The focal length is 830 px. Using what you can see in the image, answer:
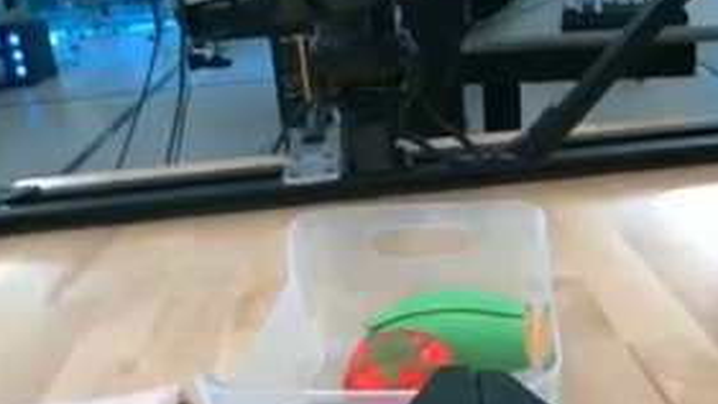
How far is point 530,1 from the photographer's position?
1357 mm

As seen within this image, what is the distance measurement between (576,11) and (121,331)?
72.5 centimetres

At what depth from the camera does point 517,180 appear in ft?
2.375

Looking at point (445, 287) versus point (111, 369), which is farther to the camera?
point (111, 369)

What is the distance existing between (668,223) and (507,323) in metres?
0.271

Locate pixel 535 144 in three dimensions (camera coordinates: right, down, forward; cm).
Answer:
(15.5, -5.0, 72.6)

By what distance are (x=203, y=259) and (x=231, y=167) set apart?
19.1cm

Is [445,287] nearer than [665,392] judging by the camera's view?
No

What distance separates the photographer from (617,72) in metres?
0.696

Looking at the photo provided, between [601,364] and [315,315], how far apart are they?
0.159 metres

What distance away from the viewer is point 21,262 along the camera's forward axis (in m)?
0.672

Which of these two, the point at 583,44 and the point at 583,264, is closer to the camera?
the point at 583,264

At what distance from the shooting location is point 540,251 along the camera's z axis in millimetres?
409

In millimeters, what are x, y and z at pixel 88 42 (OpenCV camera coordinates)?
(-1570, -920, 5000)

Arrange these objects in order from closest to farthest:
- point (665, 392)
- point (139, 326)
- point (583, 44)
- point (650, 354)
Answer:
1. point (665, 392)
2. point (650, 354)
3. point (139, 326)
4. point (583, 44)

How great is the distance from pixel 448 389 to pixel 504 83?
100.0 cm

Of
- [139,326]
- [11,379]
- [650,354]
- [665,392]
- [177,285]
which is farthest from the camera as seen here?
[177,285]

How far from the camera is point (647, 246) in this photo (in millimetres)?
570

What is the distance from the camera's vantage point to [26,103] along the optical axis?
497.2 cm

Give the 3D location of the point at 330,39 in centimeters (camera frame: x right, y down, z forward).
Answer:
(-2.1, -12.9, 67.9)

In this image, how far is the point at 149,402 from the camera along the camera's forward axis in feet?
1.316

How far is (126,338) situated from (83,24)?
15.600 feet

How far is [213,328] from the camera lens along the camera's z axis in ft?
1.712
